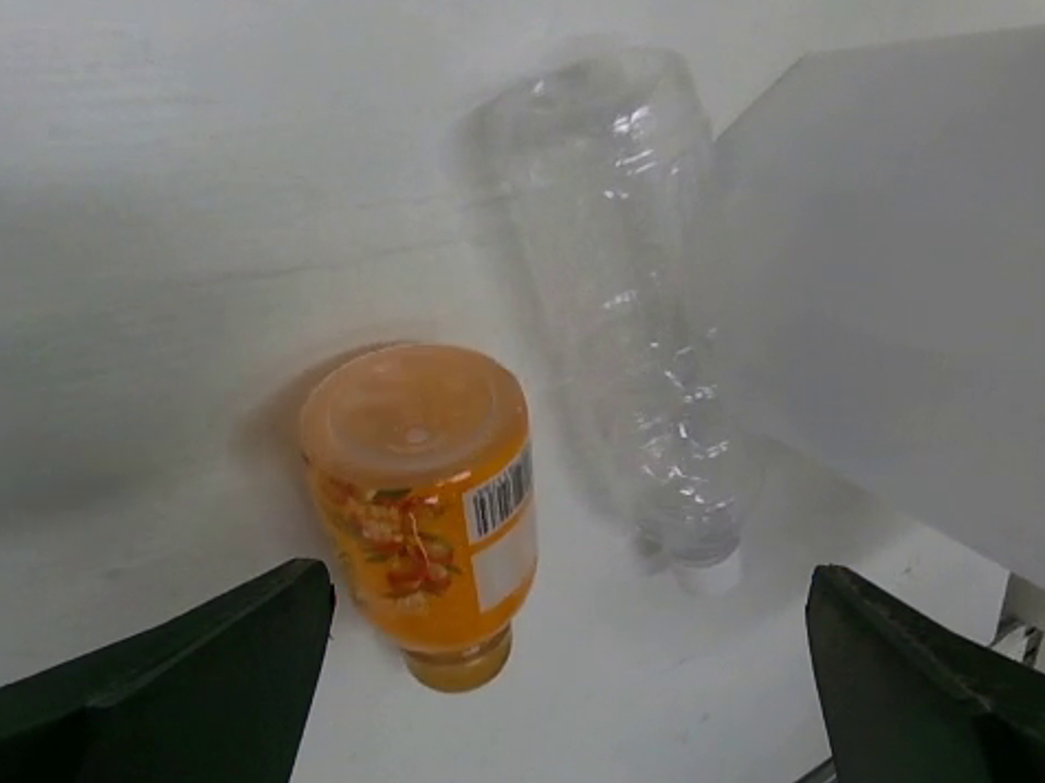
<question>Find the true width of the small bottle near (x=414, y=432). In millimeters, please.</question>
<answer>58mm</answer>
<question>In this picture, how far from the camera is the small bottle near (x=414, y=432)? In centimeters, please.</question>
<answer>23.0cm</answer>
